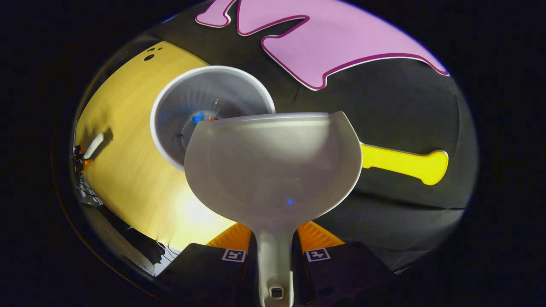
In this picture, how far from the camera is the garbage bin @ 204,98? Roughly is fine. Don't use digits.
two hundred eighty-five millimetres

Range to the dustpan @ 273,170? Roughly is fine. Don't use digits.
one hundred seventy-two millimetres

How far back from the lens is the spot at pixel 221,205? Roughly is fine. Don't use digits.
one hundred thirty-one millimetres

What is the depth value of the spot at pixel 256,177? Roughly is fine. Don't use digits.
one hundred seventy millimetres

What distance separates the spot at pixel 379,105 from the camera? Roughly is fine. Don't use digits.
one hundred fifty-two millimetres

